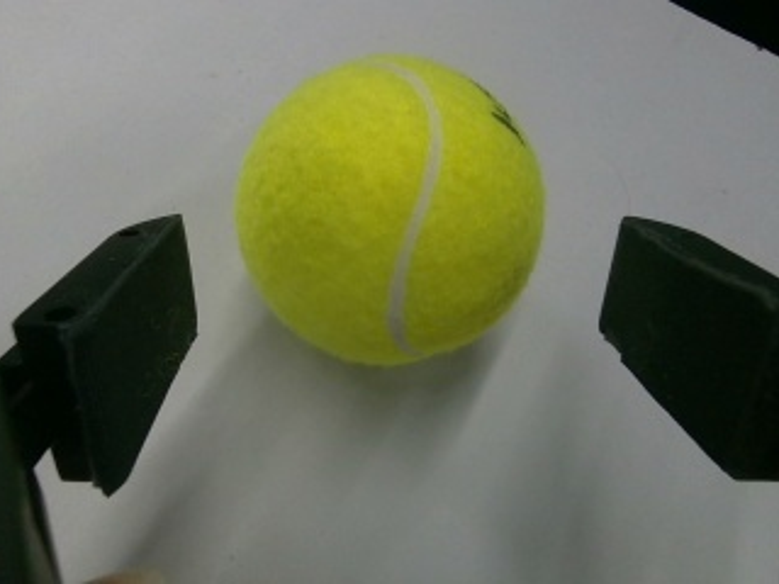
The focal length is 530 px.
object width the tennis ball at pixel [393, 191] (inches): 2.4
